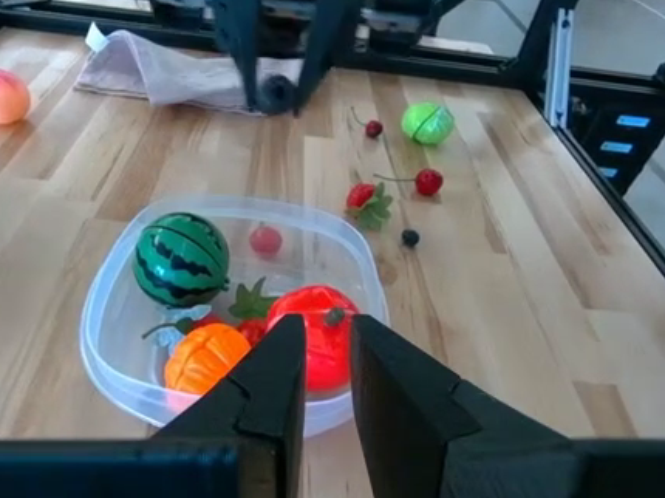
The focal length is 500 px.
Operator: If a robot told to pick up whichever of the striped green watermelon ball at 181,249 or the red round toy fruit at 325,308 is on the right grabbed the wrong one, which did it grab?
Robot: the striped green watermelon ball
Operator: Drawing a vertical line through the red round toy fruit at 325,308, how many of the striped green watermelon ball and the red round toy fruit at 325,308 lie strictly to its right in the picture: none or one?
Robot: none
